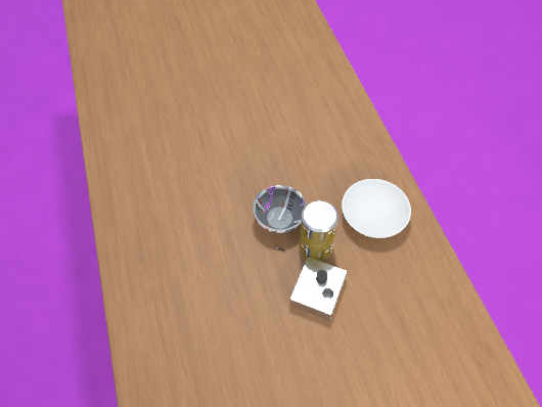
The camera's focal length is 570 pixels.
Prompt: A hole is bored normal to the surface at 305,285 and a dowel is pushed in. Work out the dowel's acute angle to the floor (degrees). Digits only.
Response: 90

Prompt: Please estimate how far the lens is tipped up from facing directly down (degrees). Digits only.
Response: 32

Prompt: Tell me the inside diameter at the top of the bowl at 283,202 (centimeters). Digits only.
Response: 9.8

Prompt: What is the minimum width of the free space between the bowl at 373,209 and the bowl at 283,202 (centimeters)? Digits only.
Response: 7.2

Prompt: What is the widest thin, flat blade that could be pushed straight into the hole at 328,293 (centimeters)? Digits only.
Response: 2.1

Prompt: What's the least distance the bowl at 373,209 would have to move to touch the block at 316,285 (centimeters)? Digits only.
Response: 8.2

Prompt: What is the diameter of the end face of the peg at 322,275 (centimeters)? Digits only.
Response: 2.0

